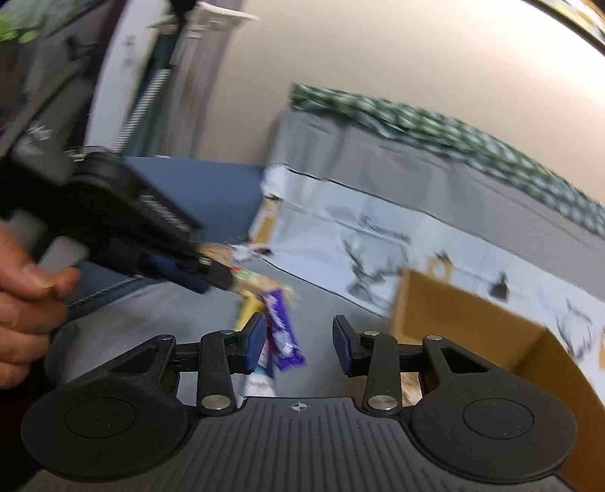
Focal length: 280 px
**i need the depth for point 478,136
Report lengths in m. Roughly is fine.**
Around 0.60 m.

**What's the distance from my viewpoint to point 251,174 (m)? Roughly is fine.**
0.61 m from the camera.

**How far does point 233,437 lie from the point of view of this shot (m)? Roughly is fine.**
Roughly 0.05 m from the viewpoint.

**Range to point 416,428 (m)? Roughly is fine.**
Around 0.05 m.

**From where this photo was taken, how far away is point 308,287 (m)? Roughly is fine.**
Its depth is about 0.61 m.

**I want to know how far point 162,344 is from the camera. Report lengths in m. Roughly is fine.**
About 0.08 m.

